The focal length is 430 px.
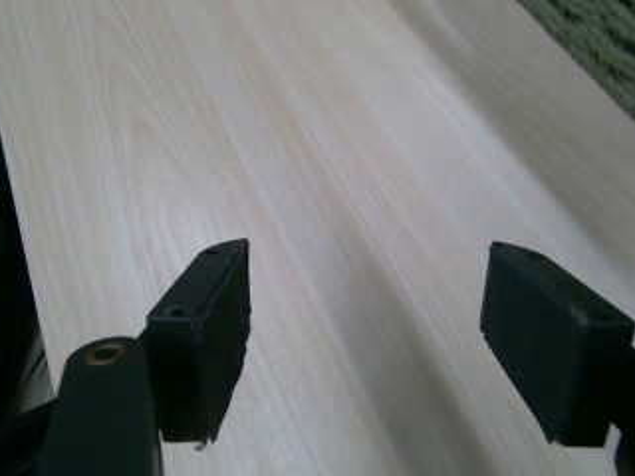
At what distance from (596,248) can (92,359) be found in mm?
152

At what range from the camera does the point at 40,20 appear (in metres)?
0.248

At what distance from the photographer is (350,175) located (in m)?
0.174

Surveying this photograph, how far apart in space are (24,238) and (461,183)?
194 mm

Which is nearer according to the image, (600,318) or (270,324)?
(600,318)

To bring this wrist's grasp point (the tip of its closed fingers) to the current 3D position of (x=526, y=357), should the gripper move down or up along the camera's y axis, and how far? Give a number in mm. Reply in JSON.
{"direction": "down", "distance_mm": 17}

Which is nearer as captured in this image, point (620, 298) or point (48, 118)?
point (620, 298)

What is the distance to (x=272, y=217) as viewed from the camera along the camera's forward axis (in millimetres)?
175

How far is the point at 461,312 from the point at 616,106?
0.099 m

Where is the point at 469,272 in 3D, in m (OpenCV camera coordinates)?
(0.054, 0.012, 0.151)

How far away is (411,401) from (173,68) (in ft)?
0.612

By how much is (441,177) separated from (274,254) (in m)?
0.071

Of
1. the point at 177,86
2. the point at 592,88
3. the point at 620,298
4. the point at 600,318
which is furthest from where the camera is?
the point at 177,86

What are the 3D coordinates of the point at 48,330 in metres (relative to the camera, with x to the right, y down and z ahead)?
(-0.112, 0.039, 0.181)

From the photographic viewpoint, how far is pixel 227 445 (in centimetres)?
15.0

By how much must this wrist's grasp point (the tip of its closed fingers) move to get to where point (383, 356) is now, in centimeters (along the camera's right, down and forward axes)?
(1.2, 3.4, 3.6)

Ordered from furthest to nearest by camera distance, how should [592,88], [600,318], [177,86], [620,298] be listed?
[177,86], [592,88], [620,298], [600,318]

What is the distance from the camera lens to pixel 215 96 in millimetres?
202

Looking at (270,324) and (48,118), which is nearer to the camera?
(270,324)

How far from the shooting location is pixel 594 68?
0.162 metres

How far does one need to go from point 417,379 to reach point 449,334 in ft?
0.062

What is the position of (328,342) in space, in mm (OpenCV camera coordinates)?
(4, 37, 154)

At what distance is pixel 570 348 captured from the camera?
0.070 meters

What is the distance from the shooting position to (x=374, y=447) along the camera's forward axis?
0.140 meters

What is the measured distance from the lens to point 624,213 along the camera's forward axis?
0.146 metres

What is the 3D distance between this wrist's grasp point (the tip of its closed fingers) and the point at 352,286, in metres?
0.048

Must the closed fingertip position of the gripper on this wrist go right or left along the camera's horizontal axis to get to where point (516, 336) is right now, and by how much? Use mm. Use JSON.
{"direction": "right", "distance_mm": 29}
